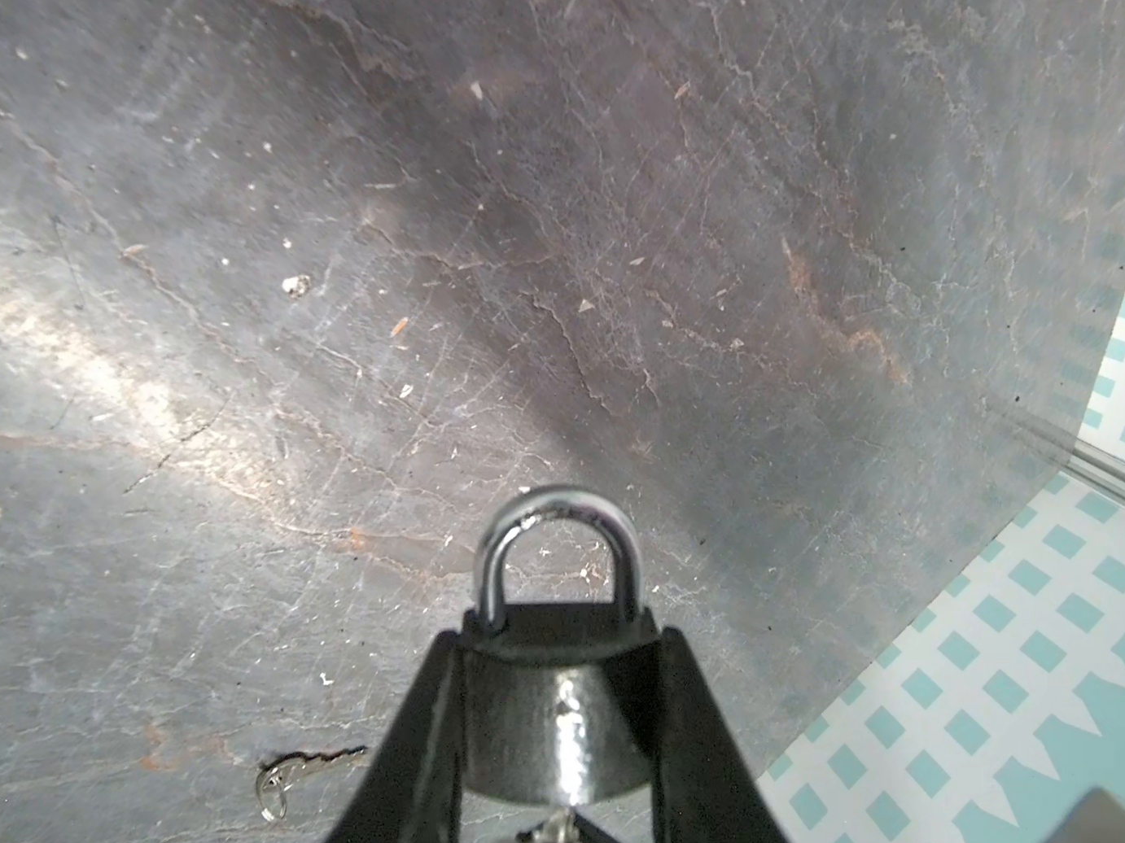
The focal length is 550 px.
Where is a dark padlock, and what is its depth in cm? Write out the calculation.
Location: (559, 663)
Edges: (459, 646), (656, 646)
Apparent span = 656 - 459 = 197 px
Actual span ≈ 3.0 cm
Distance = focal length · actual span / apparent span = 550 · 3.0 / 197 = 8.4 cm
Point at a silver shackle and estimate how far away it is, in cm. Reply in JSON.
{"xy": [553, 500], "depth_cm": 8.4}
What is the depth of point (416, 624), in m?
0.226
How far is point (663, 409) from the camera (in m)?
0.242
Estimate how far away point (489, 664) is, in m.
0.082
